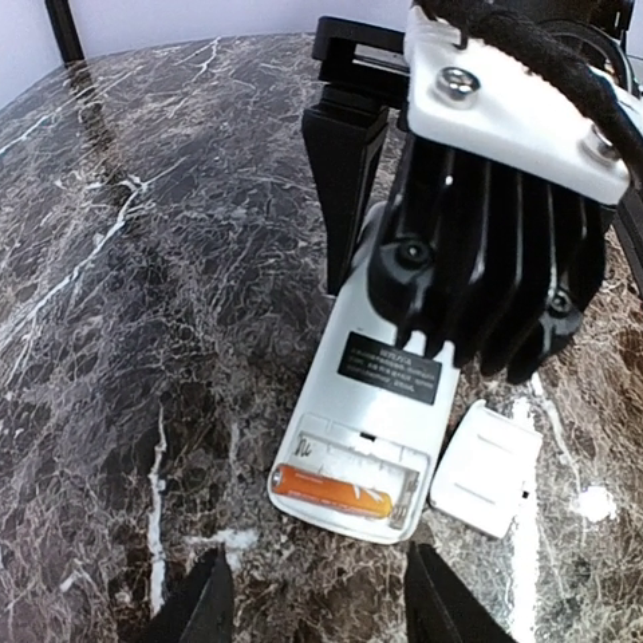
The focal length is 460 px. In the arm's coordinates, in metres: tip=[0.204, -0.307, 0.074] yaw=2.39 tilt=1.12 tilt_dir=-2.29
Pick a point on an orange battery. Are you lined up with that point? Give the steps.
Orange battery: at (295, 482)
Going straight down, the gripper lands at: (330, 597)
Error right in the image ≈ -0.011 m
Error up in the image ≈ 0.036 m
Image right, in the arm's axes = (cos(yaw), sin(yaw)) = (cos(2.39), sin(2.39)) = (-0.731, 0.683)
Image up, in the arm's axes = (-sin(yaw), cos(yaw)) = (-0.683, -0.731)
Move = error right × image right + error up × image up = -0.011 × (-0.731, 0.683) + 0.036 × (-0.683, -0.731) = (-0.017, -0.034) m
New position = tip + move = (0.204, -0.307) + (-0.017, -0.034) = (0.187, -0.341) m
Length of the move = √((-0.017)² + (-0.034)²) = 0.038 m
Lined up (within 0.02 m)? 0.038 ≥ 0.02, so no
